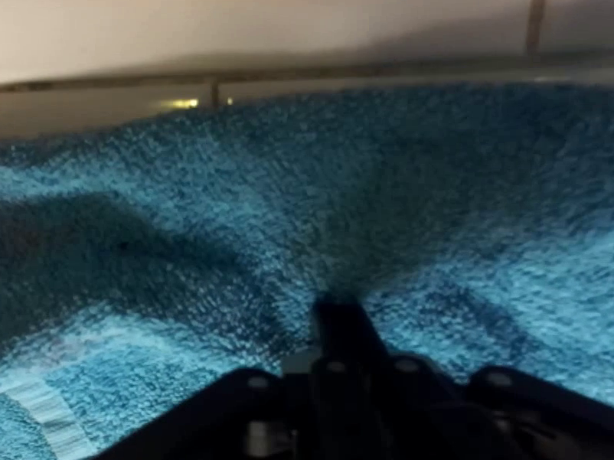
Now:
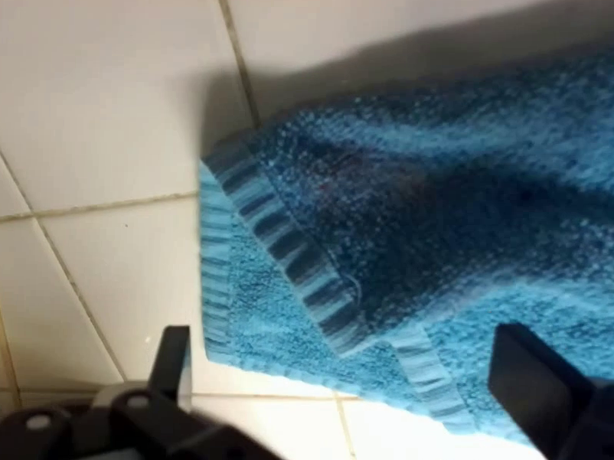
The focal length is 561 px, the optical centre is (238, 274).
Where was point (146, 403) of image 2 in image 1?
on the gripper
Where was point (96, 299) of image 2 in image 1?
out of view
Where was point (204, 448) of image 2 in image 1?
on the gripper
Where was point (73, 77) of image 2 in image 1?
out of view
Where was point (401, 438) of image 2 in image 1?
out of view
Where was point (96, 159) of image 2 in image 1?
out of view
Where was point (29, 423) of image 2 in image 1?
on the gripper
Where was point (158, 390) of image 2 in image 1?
on the gripper
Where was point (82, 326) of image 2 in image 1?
out of view
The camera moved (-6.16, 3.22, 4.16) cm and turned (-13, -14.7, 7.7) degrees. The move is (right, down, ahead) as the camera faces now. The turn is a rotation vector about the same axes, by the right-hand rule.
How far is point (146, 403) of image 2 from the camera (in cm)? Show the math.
Match in image 1: it moves with the camera, so can't triangulate
Estimated depth ~ 11.4 cm
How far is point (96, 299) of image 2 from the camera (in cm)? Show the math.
Match in image 1: out of view, so can't triangulate
Estimated depth ~ 26.9 cm
